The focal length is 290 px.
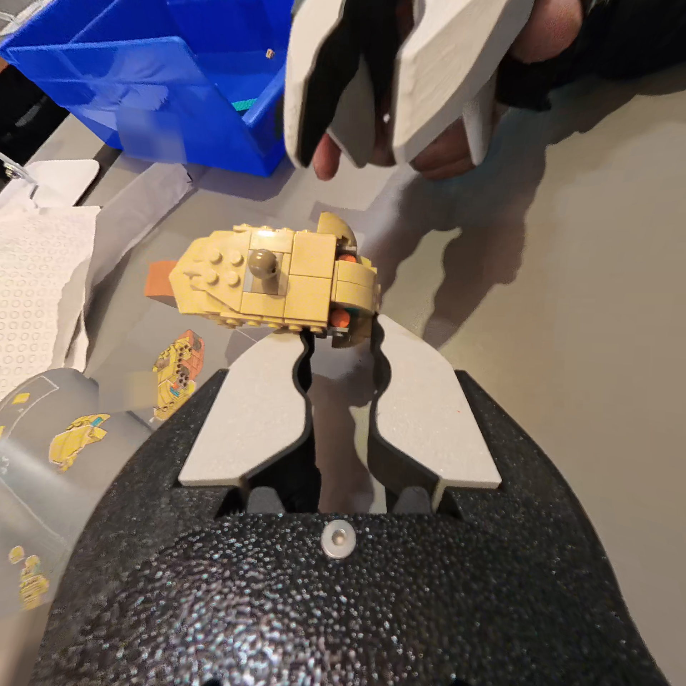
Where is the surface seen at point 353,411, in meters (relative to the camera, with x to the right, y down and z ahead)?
(0.006, 0.040, 0.166)

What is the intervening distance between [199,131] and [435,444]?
0.993 feet

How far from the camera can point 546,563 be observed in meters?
0.05

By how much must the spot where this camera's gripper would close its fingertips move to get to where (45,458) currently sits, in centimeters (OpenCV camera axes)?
(-16.0, 7.3, 1.3)

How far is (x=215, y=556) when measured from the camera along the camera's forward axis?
0.153 ft

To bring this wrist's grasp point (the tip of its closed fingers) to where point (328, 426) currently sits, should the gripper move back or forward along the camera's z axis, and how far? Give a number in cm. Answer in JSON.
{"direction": "forward", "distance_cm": 2.3}

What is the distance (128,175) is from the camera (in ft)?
1.08

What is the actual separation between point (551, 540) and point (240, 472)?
6.2 centimetres

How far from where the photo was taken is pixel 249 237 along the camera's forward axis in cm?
10.8

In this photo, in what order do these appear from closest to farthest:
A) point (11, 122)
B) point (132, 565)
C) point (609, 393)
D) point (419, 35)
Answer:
1. point (132, 565)
2. point (419, 35)
3. point (609, 393)
4. point (11, 122)

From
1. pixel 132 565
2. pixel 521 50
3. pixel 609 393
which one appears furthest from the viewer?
pixel 609 393

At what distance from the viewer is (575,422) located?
5.44 inches

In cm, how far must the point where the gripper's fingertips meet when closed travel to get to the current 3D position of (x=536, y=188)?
16.6

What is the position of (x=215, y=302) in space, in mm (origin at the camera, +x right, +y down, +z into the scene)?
(-48, -15, 108)

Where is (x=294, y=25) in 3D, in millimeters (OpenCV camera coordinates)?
(-18, -115, 104)

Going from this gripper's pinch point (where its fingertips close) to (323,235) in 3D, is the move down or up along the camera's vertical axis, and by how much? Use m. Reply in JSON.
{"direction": "up", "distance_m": 0.030}

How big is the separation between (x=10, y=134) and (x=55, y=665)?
2244mm

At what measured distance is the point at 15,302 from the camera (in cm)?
22.8

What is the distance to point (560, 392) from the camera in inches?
5.69

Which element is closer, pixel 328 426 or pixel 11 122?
pixel 328 426

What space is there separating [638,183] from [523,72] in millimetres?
122

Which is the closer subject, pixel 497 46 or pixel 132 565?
pixel 132 565

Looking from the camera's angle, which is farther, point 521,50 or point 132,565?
point 521,50

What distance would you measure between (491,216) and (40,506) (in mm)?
314

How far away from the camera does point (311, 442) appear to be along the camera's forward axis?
7.5cm

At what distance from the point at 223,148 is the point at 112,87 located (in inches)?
3.95

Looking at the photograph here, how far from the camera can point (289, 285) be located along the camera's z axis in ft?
0.34
